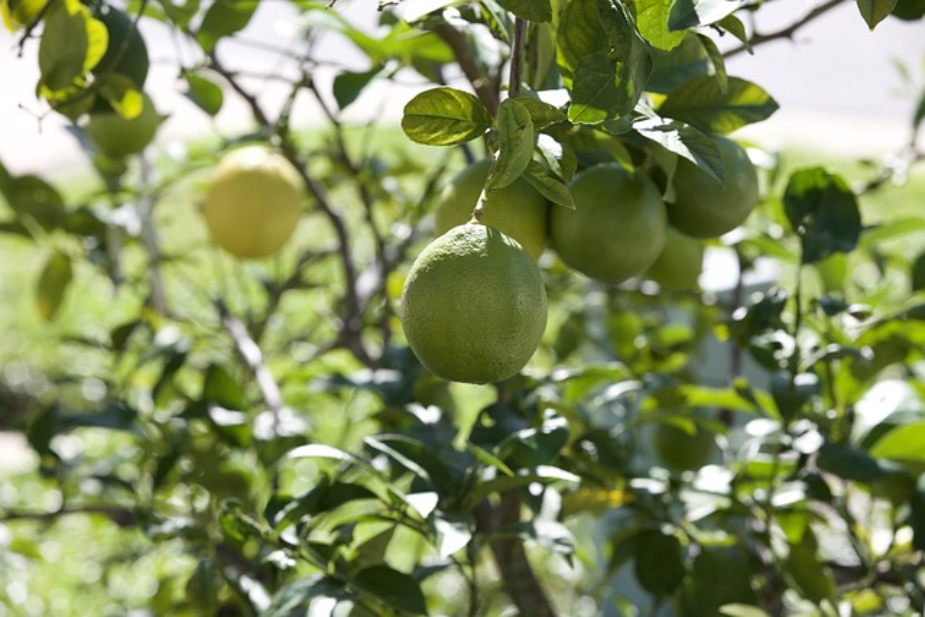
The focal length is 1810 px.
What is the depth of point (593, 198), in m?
0.98
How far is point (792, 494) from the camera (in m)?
1.18
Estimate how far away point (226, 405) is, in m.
1.30
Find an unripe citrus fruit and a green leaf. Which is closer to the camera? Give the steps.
Unripe citrus fruit: at (474, 305), depth ≈ 84.0 cm
Green leaf: at (719, 104), depth ≈ 97.8 cm
Depths: 84.0 < 97.8
Closer to the camera: unripe citrus fruit
